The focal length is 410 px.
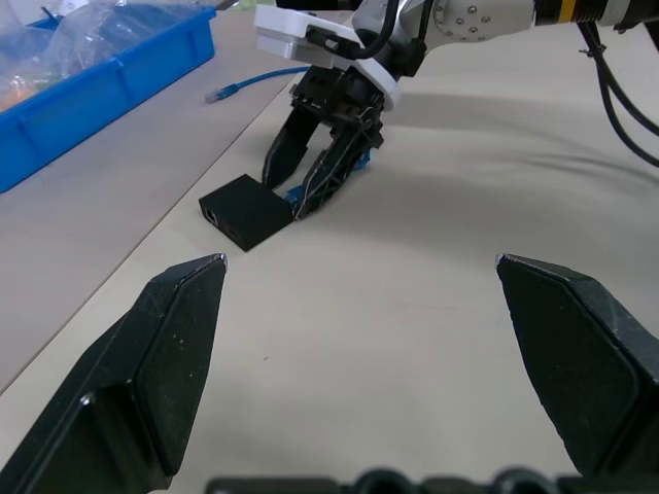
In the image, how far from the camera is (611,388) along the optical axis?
0.06 metres

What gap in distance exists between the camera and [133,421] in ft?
0.20

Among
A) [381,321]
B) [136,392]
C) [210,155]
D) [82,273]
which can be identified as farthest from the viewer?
[210,155]

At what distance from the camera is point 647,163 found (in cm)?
29.7

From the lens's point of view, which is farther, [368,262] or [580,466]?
[368,262]

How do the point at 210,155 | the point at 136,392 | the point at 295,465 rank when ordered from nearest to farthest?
the point at 136,392, the point at 295,465, the point at 210,155

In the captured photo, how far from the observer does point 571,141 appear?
1.064 ft

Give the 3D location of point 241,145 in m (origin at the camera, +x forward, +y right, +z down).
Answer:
(0.373, -0.080, -0.094)

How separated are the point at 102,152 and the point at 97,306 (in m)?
0.21

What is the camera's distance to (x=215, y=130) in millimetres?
400

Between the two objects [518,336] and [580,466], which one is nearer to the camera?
[580,466]

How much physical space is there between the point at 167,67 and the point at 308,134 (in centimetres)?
26.1

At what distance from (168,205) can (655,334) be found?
0.32 metres

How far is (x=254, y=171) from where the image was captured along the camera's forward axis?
33.9 centimetres

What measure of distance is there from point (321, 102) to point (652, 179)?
0.789 ft

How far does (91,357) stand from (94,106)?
0.43 metres

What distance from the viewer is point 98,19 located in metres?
0.44

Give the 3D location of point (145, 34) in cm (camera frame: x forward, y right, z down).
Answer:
(45.9, -20.9, -24.5)

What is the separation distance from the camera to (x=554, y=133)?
33.5cm

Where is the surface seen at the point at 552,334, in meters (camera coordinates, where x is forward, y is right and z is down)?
(0.079, 0.044, 0.017)

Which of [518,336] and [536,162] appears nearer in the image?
[518,336]

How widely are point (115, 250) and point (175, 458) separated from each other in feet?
0.83

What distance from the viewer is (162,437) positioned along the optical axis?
64 mm
